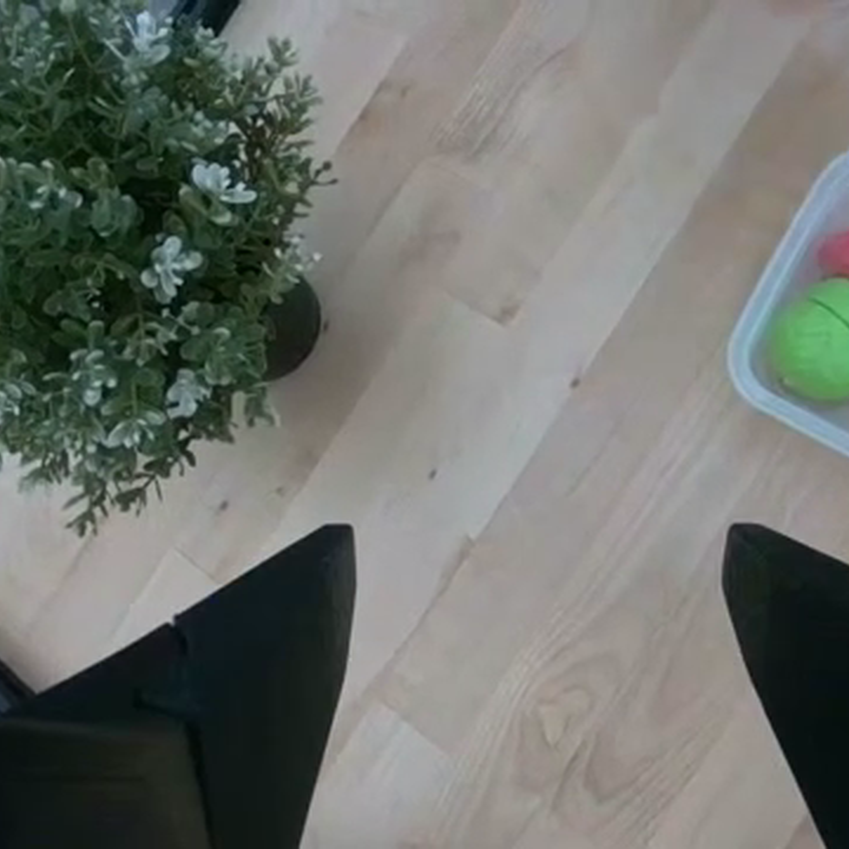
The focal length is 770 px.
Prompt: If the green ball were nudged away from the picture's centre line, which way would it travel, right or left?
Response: right

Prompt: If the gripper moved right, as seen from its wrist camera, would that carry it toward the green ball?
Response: yes

